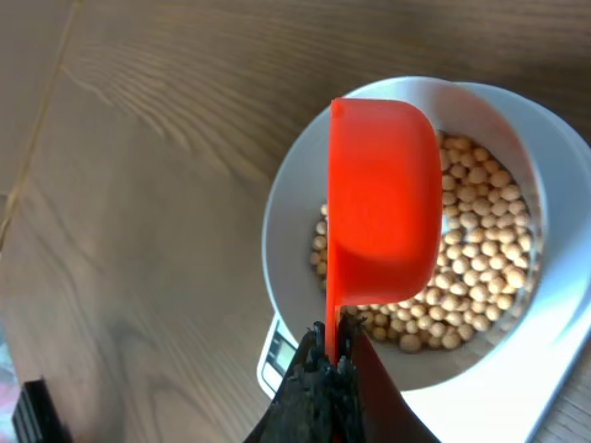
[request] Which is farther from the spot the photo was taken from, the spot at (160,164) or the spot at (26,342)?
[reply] The spot at (26,342) is further away.
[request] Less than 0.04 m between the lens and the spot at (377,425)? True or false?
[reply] false
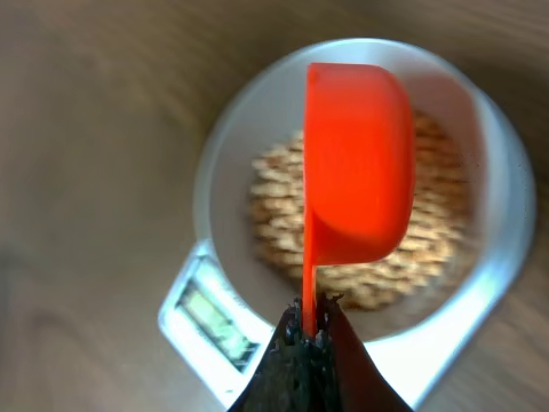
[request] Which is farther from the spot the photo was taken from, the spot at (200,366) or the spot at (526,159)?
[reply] The spot at (200,366) is further away.
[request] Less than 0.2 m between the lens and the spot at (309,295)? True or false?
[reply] true
